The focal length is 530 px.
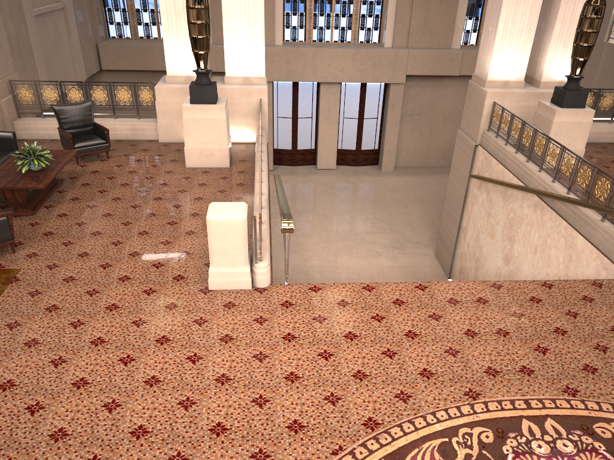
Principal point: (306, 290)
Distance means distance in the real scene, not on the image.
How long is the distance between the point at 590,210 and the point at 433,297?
296cm

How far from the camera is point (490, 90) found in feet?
31.3

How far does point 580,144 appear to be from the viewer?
28.9ft

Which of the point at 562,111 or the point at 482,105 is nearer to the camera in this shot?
the point at 562,111

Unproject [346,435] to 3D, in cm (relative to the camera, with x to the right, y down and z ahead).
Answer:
(29, 106, 386)

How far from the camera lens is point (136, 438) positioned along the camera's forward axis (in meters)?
3.79

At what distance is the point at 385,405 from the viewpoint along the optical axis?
4.13 metres

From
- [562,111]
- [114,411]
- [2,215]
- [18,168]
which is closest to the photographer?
[114,411]

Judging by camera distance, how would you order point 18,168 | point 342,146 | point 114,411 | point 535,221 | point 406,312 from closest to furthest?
point 114,411
point 406,312
point 18,168
point 535,221
point 342,146

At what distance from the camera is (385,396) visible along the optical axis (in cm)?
422

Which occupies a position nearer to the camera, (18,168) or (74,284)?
(74,284)

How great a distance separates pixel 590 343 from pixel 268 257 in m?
3.24

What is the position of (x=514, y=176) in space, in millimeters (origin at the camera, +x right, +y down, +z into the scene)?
(3373, -1846, 8576)

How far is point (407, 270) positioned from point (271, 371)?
26.1 feet

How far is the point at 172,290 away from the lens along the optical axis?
543 cm

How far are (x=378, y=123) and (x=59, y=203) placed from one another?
12.0 m

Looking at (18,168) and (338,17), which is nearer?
(18,168)

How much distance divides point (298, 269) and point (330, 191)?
4.71 meters

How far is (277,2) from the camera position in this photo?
14741 millimetres

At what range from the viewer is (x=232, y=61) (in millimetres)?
9214

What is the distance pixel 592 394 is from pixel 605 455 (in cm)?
65

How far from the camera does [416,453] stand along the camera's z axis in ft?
12.3

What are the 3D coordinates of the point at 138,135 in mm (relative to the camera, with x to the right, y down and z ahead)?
(-3070, -2831, 9643)
